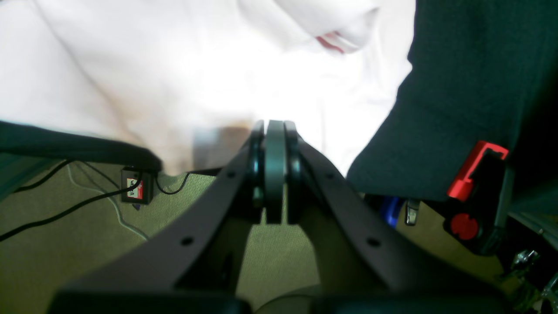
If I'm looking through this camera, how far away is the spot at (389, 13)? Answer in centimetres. 14.9 centimetres
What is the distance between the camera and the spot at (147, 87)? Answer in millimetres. 138 millimetres
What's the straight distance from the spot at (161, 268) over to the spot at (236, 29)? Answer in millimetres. 130 millimetres
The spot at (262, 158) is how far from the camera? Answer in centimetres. 9.7 centimetres
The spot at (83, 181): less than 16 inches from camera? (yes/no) no
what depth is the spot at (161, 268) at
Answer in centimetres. 5.1 centimetres
